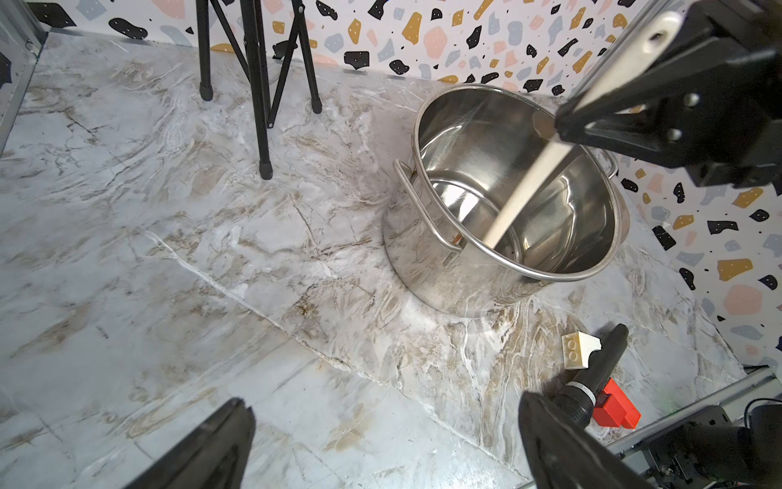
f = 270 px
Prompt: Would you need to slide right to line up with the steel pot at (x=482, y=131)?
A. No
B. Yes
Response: B

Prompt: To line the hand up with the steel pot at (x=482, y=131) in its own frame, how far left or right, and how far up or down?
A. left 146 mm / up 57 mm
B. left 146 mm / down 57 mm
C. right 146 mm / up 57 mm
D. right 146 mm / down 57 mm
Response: C

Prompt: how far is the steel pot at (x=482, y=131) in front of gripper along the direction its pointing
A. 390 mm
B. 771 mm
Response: A

